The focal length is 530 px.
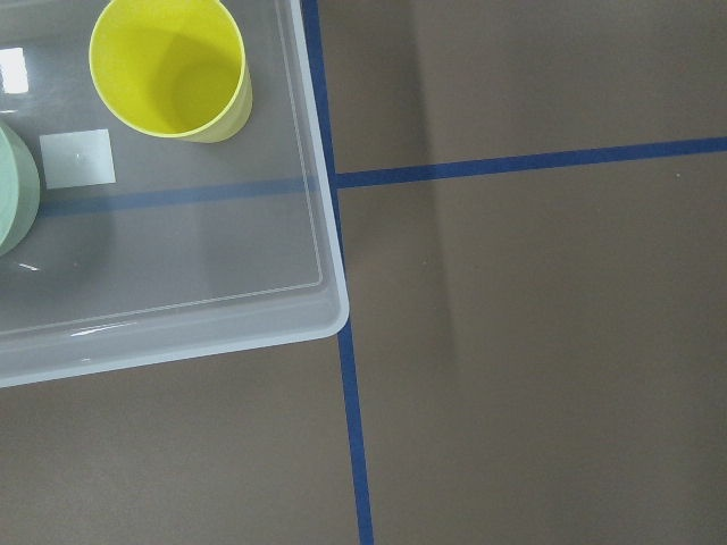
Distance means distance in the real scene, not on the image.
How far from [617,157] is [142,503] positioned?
0.405 m

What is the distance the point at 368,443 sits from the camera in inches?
14.57

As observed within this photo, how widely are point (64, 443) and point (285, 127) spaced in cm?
26.3

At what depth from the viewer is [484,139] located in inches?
14.00

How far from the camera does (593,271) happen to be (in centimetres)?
36.6

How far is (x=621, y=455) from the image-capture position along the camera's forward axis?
1.243ft

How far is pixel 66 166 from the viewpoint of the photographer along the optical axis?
0.346 metres

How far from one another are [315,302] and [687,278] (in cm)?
26.1

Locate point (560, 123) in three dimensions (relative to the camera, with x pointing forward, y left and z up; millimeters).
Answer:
(357, -133, 103)

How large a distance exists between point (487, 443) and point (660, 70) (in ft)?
0.925

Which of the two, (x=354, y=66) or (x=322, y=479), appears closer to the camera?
(x=354, y=66)

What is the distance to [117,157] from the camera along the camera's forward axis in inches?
13.66

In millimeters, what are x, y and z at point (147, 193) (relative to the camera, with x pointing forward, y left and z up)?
(349, 143, 54)

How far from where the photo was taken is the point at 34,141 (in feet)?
1.130

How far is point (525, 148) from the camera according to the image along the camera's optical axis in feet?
1.172

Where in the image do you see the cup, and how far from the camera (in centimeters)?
(170, 65), 32.8 centimeters

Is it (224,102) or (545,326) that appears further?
(545,326)
